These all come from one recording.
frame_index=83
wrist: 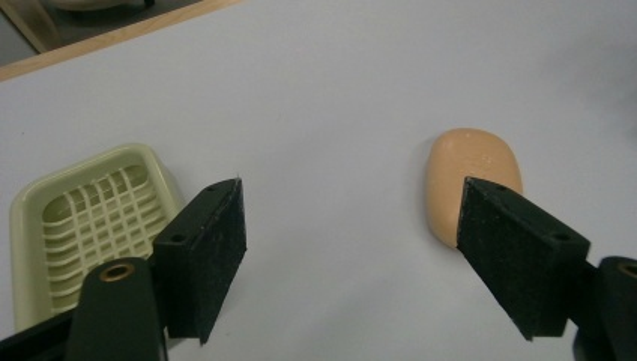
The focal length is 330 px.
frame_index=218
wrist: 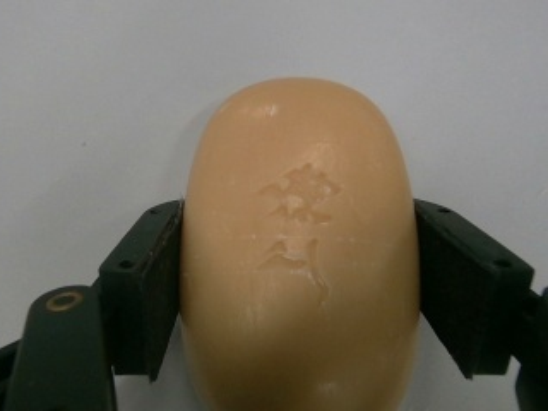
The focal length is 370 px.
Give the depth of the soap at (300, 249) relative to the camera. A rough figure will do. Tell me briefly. Close to 0.07 m.
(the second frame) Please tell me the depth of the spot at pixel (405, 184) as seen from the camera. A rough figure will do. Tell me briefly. I'd say 0.09 m.
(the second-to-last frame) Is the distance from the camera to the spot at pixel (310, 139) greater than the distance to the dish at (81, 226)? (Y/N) Y
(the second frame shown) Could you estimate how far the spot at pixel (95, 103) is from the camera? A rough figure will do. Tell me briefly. That's 0.12 m.
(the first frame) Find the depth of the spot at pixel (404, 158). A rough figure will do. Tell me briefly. It's 0.24 m away.
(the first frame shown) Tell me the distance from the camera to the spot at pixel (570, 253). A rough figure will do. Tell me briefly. Roughly 0.06 m from the viewpoint.
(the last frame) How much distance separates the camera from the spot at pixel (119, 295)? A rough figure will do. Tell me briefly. I'd say 0.06 m.
